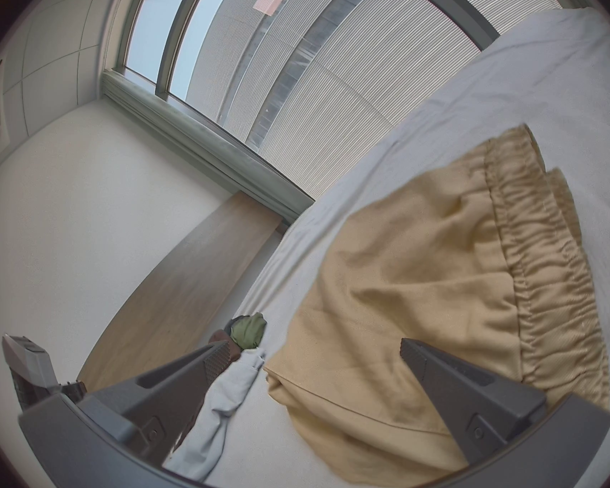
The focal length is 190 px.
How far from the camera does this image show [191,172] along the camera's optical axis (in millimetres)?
1226

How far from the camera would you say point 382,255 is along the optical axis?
0.138 m

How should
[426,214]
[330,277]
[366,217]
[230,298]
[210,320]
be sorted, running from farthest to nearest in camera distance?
[230,298] > [210,320] > [366,217] > [330,277] > [426,214]

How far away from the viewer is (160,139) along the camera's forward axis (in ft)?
3.795

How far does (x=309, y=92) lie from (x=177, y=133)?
95.7cm

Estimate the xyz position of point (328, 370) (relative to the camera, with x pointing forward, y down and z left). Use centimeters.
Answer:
(10.9, 8.5, -1.5)

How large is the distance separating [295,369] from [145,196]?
54.28 inches

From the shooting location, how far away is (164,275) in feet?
2.604

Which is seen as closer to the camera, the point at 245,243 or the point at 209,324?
the point at 209,324

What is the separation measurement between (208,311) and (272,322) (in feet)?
1.996

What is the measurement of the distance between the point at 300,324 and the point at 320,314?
0.029 metres

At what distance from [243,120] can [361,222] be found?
1.367 m

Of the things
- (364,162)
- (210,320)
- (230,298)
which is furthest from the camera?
(230,298)

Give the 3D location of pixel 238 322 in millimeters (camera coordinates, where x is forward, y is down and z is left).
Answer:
(437, 197, 171)

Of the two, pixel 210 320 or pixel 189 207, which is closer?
pixel 210 320

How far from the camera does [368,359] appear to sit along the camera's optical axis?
0.094 m

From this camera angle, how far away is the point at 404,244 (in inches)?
5.08

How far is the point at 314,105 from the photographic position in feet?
2.980

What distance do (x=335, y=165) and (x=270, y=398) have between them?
1.213m

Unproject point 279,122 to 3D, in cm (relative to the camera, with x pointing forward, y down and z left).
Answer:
(104.9, -76.5, 16.9)

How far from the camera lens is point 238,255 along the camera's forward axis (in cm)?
104.4

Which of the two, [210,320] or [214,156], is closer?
[210,320]

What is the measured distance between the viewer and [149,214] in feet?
3.045
